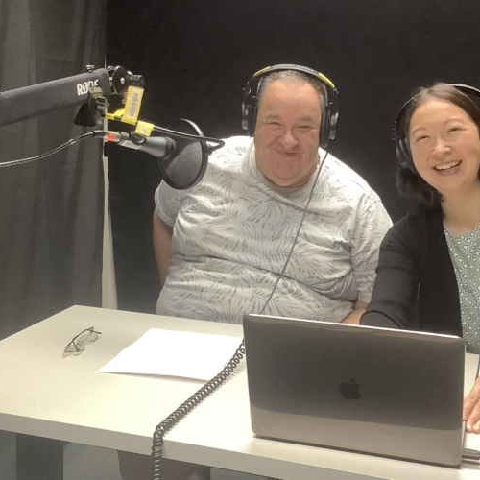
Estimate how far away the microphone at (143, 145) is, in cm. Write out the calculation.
Edges: (103, 140), (175, 149)
Real size across the view ≈ 15.3 cm
Size in the image = √((175 − 103)² + (149 − 140)²) = 73 px
Focal length ≈ 570 px
Distance from the camera = focal length × real size ÷ size in the image = 570 × 15.3 ÷ 73 = 119.5 cm
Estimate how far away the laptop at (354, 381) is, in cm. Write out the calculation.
Edges: (246, 377), (463, 399)
Real size across the view ≈ 34.9 cm
Size in the image = √((463 − 246)² + (399 − 377)²) = 218 px
Distance from the camera = focal length × real size ÷ size in the image = 570 × 34.9 ÷ 218 = 91.3 cm
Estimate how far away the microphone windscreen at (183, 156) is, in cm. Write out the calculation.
Edges: (182, 118), (182, 190)
Real size across the view ≈ 16.1 cm
Size in the image = 190 − 118 = 72 px
Distance from the camera = focal length × real size ÷ size in the image = 570 × 16.1 ÷ 72 = 127.5 cm
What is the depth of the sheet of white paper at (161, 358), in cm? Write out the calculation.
Edges: (99, 371), (241, 338)
Real size across the view ≈ 33.7 cm
Size in the image = √((241 − 99)² + (371 − 338)²) = 146 px
Distance from the camera = focal length × real size ÷ size in the image = 570 × 33.7 ÷ 146 = 131.6 cm
